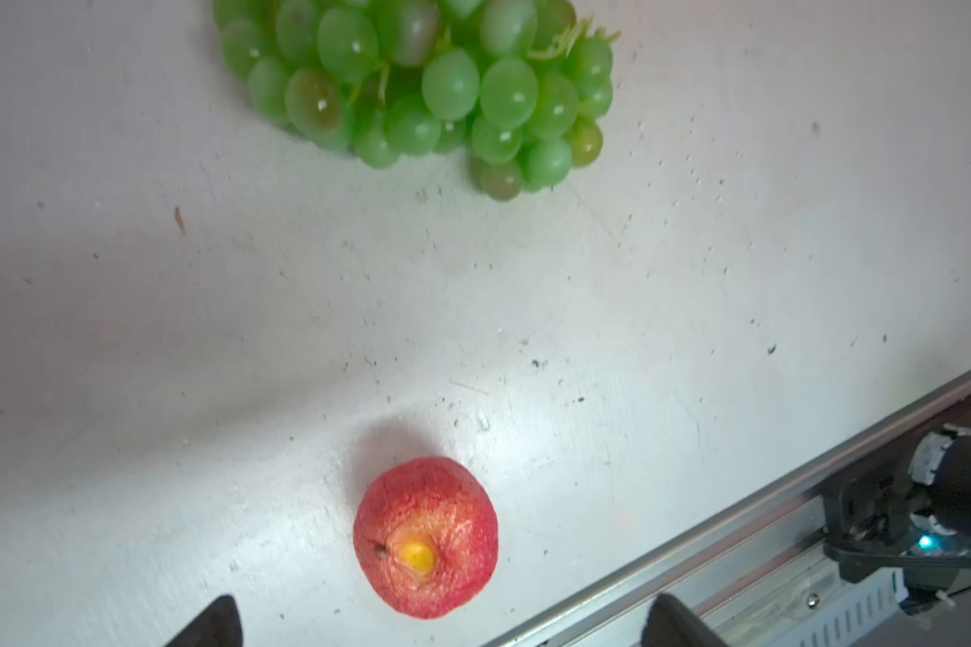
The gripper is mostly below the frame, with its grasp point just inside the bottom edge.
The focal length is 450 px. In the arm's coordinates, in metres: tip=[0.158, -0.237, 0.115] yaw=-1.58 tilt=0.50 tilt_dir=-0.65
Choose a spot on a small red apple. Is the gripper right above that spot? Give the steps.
Small red apple: at (424, 517)
Spot straight below the gripper: (371, 504)
Gap right in the image: about 0.017 m
Gap up in the image: about -0.002 m
Image right, in the arm's axes = (cos(yaw), sin(yaw)) = (cos(-1.58), sin(-1.58)) = (-0.009, -1.000)
Image up, in the arm's axes = (-sin(yaw), cos(yaw)) = (1.000, -0.009)
Move = gap right * image right + gap up * image up = 0.017 * (-0.009, -1.000) + (-0.002) * (1.000, -0.009) = (-0.002, -0.017) m
Target = tip + move = (0.158, -0.237) + (-0.002, -0.017) = (0.156, -0.254) m
Length of the move = sqrt((-0.002)^2 + (-0.017)^2) = 0.017 m
Lined up (within 0.02 m)? 0.017 < 0.02, so yes
